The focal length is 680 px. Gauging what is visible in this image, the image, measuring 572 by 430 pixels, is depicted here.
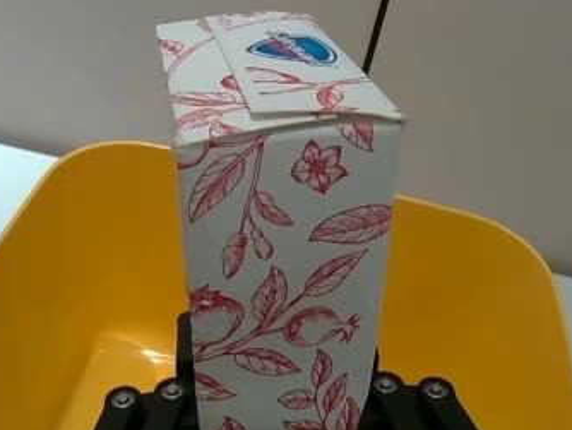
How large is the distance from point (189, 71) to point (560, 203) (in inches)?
14.56

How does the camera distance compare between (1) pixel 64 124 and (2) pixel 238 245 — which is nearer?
(2) pixel 238 245

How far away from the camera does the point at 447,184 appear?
440 mm

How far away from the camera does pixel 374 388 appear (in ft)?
0.504

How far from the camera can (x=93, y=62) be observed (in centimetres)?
40.2

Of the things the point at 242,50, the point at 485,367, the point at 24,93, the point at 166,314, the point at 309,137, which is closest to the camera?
the point at 309,137

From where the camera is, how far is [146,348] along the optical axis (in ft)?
1.063

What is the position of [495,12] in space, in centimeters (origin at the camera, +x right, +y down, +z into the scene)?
(10.9, -10.5, 36.4)

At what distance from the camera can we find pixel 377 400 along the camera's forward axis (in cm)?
15.2

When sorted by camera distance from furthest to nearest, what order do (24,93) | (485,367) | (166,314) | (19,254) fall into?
(24,93) > (166,314) > (485,367) > (19,254)

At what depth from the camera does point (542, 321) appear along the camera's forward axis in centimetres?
23.5

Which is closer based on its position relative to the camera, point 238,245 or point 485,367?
point 238,245

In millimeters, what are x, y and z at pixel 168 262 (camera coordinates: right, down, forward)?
(-53, 22, 302)

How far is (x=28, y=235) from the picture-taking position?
243 millimetres

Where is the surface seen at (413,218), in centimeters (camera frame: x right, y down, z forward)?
(4.9, 0.2, 26.5)

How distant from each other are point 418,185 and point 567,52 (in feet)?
0.384

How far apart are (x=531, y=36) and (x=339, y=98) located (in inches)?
11.77

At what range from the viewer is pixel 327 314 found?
0.406 feet

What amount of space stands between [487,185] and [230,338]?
346 millimetres

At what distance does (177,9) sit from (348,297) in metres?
0.295

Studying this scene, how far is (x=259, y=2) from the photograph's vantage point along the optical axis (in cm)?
37.1

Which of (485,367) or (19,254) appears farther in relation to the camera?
(485,367)
